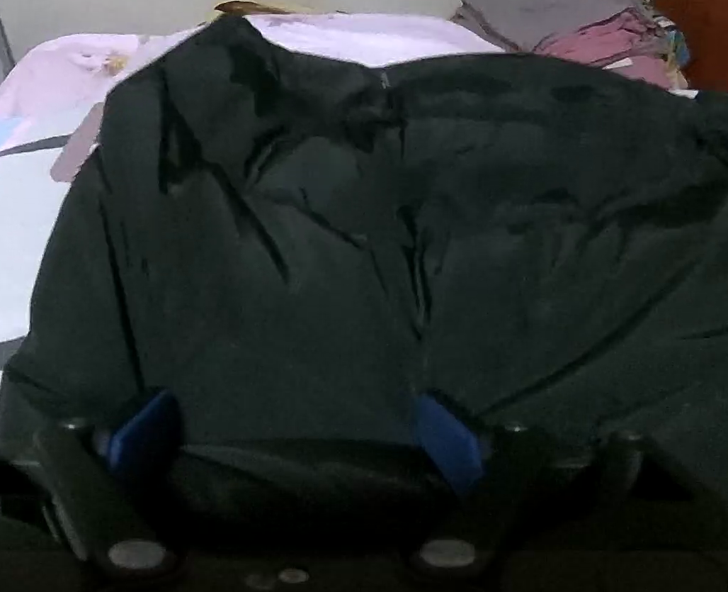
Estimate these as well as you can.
- lens-to-pixel (668, 68) distance: 118.2 cm
- farther item, pixel (35, 37) vs pixel (624, 27): pixel (35, 37)
- pixel (31, 256) camera range: 27.2 cm
- proximity winner pixel (544, 47) vs pixel (63, 90): pixel (63, 90)
- camera depth of pixel (92, 61): 80.8 cm
